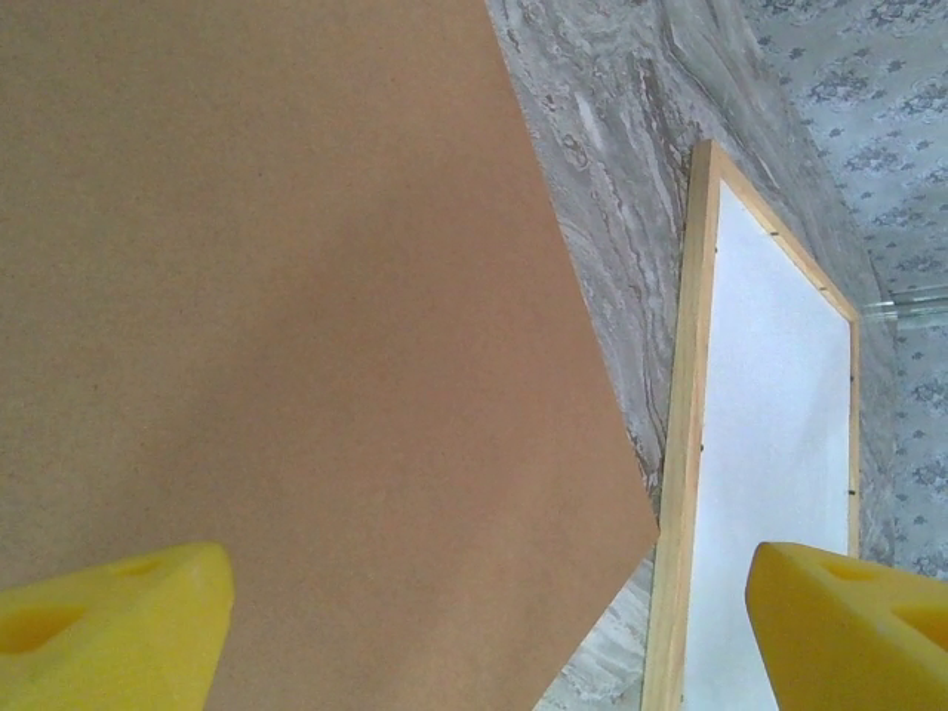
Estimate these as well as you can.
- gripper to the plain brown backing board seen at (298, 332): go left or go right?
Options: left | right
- left
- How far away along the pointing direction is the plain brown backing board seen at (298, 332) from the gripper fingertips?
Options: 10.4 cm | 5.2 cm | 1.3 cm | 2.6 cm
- 10.4 cm
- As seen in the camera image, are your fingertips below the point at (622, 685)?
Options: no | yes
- no
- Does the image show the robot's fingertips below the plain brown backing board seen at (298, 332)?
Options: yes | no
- yes
